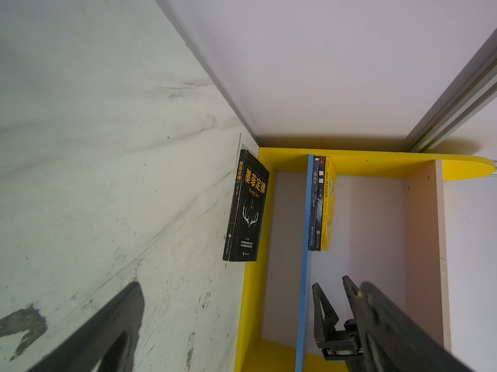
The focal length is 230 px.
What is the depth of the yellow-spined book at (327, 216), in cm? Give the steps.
True size ≈ 20.7 cm
Endpoints: (326, 249), (331, 159)
Size in the image = √((331 - 326)² + (249 - 159)²) = 90 px
Distance from the camera = focal length × true size / size in the image = 230 × 20.7 / 90 = 52.9 cm
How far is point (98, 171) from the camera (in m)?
0.187
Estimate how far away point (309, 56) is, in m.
0.340
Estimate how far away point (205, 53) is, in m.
0.365
